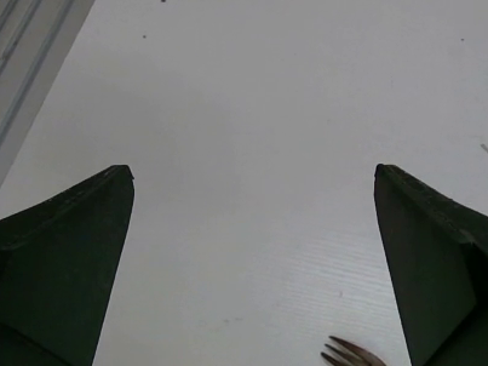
To be in line with the fork seen at (360, 365), the fingertips should slide 7.3 cm right.
